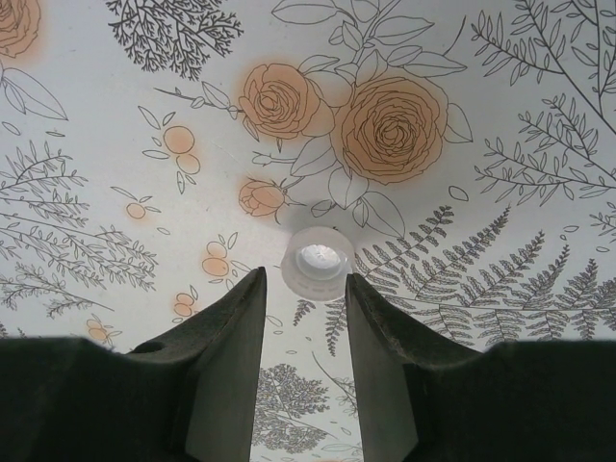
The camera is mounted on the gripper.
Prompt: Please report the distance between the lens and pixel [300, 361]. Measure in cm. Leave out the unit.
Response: 20.5

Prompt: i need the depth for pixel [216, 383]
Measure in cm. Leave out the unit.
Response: 6.8

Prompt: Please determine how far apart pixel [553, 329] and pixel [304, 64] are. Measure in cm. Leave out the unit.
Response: 15.9

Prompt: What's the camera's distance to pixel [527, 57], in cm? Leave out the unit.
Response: 11.7

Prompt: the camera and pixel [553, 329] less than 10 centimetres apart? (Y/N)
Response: N

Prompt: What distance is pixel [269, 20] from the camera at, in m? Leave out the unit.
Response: 0.121

